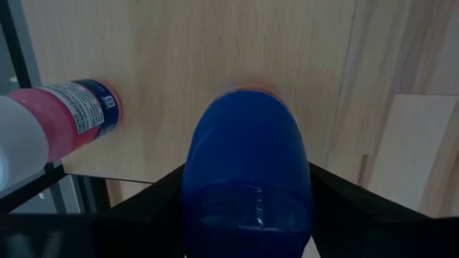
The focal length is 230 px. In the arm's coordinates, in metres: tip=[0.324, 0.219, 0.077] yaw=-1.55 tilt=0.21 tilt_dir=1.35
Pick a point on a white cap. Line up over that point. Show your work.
White cap: pixel (23, 136)
Going straight down, the gripper lands at: (252, 171)
Offset right in the picture ~ -0.089 m
Offset up in the picture ~ 0.023 m
Picture right, in the arm's axes = (cos(yaw), sin(yaw)) = (cos(-1.55), sin(-1.55)) = (0.021, -1.000)
Picture up, in the arm's axes = (-sin(yaw), cos(yaw)) = (1.000, 0.021)
Move = offset right * picture right + offset up * picture up = -0.089 * (0.021, -1.000) + 0.023 * (1.000, 0.021) = (0.021, 0.089) m
Target = tip + move = (0.324, 0.219) + (0.021, 0.089) = (0.345, 0.308) m
Distance to move = sqrt(0.021**2 + 0.089**2) = 0.091 m
Lined up before moving (within 0.02 m)? 0.091 >= 0.02, so no
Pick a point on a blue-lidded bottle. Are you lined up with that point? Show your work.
Blue-lidded bottle: pixel (247, 198)
Going straight down, the gripper lands at: (252, 171)
Offset right in the picture ~ 0.003 m
Offset up in the picture ~ 0.014 m (measured parallel to the ground, though from here the point appears below the landing spot)
Picture right, in the arm's axes = (cos(yaw), sin(yaw)) = (cos(-1.55), sin(-1.55)) = (0.021, -1.000)
Picture up, in the arm's axes = (-sin(yaw), cos(yaw)) = (1.000, 0.021)
Move = offset right * picture right + offset up * picture up = 0.003 * (0.021, -1.000) + 0.014 * (1.000, 0.021) = (0.014, -0.003) m
Target = tip + move = (0.324, 0.219) + (0.014, -0.003) = (0.338, 0.216) m
Distance to move = sqrt(0.014**2 + (-0.003)**2) = 0.014 m
Lined up (within 0.02 m)? 0.014 < 0.02, so yes
